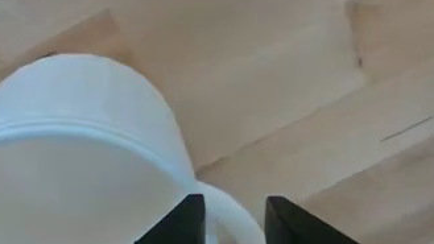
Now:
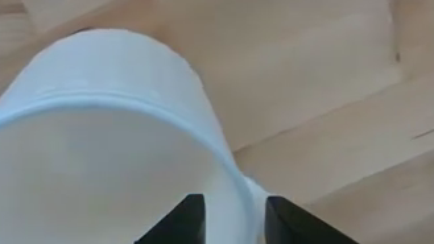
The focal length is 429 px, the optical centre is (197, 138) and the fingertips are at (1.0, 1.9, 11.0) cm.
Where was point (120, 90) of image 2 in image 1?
[82, 114]
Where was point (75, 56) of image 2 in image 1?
[38, 82]
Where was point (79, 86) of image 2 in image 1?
[43, 112]
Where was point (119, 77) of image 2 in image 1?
[80, 101]
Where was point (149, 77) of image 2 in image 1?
[110, 99]
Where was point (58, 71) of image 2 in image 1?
[22, 99]
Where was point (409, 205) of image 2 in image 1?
[385, 205]
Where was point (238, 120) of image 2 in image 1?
[207, 134]
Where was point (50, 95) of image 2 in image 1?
[13, 123]
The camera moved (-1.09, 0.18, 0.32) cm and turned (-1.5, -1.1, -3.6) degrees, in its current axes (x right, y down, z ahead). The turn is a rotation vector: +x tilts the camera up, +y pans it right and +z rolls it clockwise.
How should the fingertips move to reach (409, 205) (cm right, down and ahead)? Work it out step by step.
In image 1: (385, 205)
Lens distortion: small
With the camera's turn undone = (385, 205) rotated by (1.5, 1.1, 3.6) degrees = (390, 206)
Shift in x = 390 - 409 = -19 px
Pixels from centre = 390 - 197 = 193 px
Depth = (focal length * move right - pixels from centre * move ahead) / shift = (429 * (-1.09) - 193 * 0.32) / (-19) = (-467.61 - 61.76) / (-19) = -529.37 / (-19) = 27.9 cm
Right of the camera = (x - centre x) * depth / focal length = (409 - 197) * 27.9 / 429 = 13.8 cm
Down from the camera = (y - centre y) * depth / focal length = (205 - 138) * 27.9 / 429 = 4.4 cm
From the fingertips = (right, down, depth) - fingertips = (13.8, 4.4, 27.9) - (1.0, 1.9, 11.0) = (12.8, 2.5, 16.9) cm
Between the fingers? no
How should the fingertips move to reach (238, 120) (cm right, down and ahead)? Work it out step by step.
In image 1: (207, 134)
Lens distortion: small
With the camera's turn undone = (207, 134) rotated by (1.5, 1.1, 3.6) degrees = (216, 124)
Shift in x = 216 - 238 = -22 px
Pixels from centre = 216 - 197 = 19 px
Depth = (focal length * move right - pixels from centre * move ahead) / shift = (429 * (-1.09) - 19 * 0.32) / (-22) = (-467.61 - 6.08) / (-22) = -473.69 / (-22) = 21.5 cm
Right of the camera = (x - centre x) * depth / focal length = (238 - 197) * 21.5 / 429 = 2.1 cm
Down from the camera = (y - centre y) * depth / focal length = (120 - 138) * 21.5 / 429 = -0.9 cm
From the fingertips = (right, down, depth) - fingertips = (2.1, -0.9, 21.5) - (1.0, 1.9, 11.0) = (1.1, -2.8, 10.5) cm
Between the fingers? no
